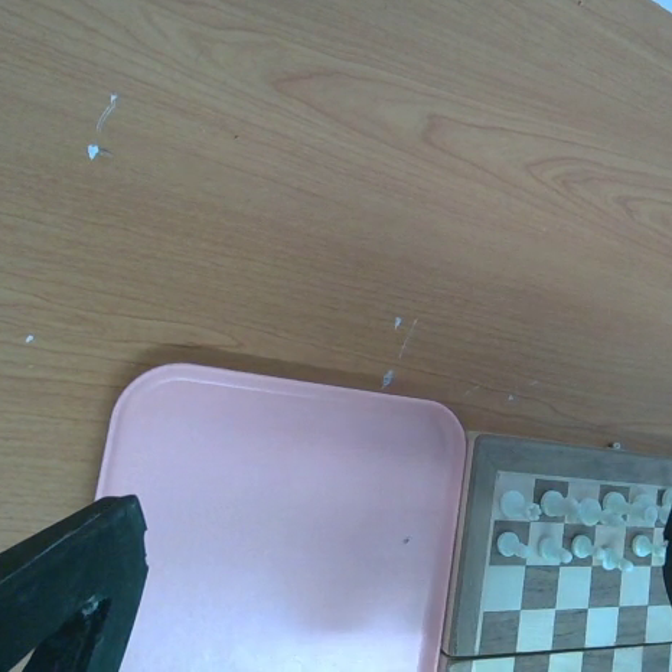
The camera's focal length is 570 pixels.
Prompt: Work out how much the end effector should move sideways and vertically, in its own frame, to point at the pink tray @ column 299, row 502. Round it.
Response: Move the gripper 6 centimeters to the left and 17 centimeters down.

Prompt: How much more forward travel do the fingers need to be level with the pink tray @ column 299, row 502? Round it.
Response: 20 centimeters more.

